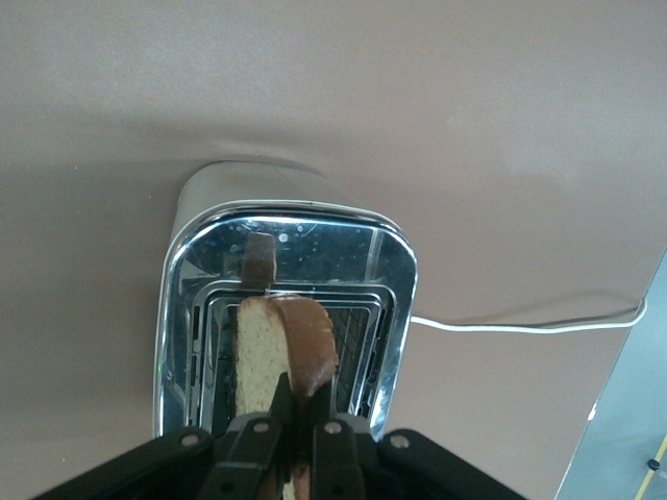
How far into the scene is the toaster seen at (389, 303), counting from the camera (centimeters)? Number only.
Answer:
25.3
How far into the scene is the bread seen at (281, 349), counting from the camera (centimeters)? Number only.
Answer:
15.5
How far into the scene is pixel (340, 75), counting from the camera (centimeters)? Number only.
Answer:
37.4
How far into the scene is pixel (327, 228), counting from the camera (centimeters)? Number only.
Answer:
22.6
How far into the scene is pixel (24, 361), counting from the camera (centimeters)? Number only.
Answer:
37.3
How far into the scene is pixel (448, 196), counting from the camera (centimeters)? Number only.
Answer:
45.4
